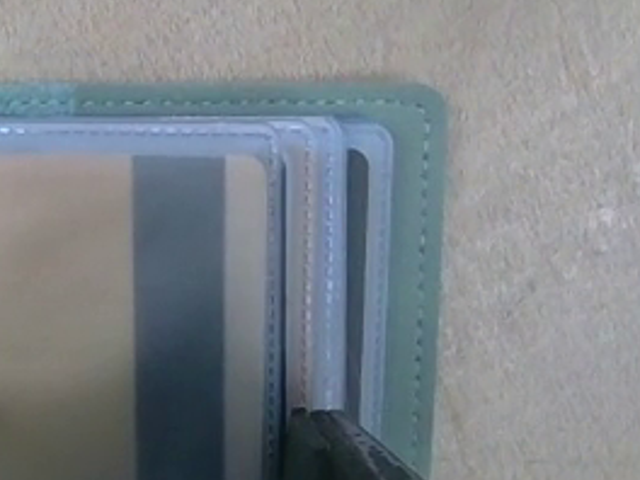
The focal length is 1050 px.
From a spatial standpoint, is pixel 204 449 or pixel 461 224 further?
pixel 461 224

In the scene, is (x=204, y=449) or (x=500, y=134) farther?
(x=500, y=134)

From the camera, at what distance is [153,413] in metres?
0.148

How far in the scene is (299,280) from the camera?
15.1 cm

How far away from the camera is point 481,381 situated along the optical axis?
0.607 feet

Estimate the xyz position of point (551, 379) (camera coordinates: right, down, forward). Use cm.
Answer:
(3.9, 2.4, 18.8)

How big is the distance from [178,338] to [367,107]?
0.052m

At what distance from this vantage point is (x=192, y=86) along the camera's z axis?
166mm

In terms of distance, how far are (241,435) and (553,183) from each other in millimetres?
70

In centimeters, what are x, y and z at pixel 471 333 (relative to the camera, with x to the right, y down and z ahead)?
(2.5, 1.6, 18.3)

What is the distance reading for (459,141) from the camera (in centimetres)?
17.7

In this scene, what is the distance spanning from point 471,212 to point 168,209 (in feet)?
0.191

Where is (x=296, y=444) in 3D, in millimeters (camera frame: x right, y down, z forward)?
(-4, 27, 141)

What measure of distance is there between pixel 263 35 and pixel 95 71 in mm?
27

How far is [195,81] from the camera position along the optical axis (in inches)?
6.55

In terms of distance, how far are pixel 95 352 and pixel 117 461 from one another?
0.017 metres

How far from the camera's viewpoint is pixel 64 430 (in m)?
0.148

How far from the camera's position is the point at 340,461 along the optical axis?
0.387 feet

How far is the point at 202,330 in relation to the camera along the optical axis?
14.7 centimetres

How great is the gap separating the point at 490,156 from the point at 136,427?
0.243 ft
